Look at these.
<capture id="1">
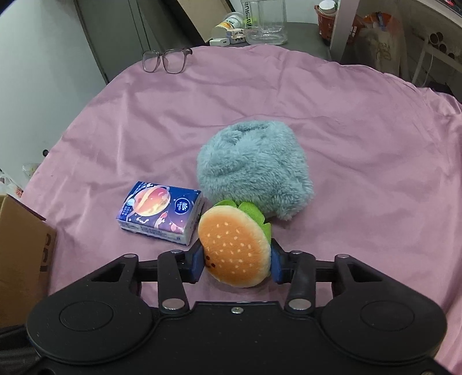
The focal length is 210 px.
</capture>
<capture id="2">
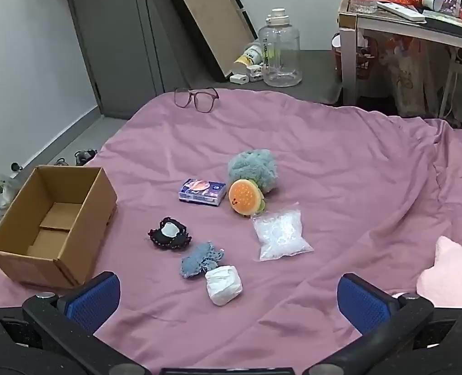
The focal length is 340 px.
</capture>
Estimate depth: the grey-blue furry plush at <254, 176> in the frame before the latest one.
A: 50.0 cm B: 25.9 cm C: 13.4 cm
C: 13.4 cm
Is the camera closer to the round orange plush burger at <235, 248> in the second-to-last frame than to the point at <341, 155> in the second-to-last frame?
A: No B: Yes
B: Yes
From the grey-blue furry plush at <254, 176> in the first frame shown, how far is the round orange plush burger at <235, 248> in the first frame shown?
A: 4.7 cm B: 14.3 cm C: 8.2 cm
A: 4.7 cm
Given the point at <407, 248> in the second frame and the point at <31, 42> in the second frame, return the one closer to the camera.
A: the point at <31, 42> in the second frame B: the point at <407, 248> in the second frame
B: the point at <407, 248> in the second frame
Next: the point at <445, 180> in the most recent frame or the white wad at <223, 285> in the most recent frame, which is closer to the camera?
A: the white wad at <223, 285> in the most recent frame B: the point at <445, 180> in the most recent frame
A: the white wad at <223, 285> in the most recent frame
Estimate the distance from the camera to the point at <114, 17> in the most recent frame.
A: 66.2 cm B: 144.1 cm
B: 144.1 cm
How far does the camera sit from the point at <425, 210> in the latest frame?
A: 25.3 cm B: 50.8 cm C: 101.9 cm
B: 50.8 cm
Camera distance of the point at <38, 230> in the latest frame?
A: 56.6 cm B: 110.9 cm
A: 56.6 cm
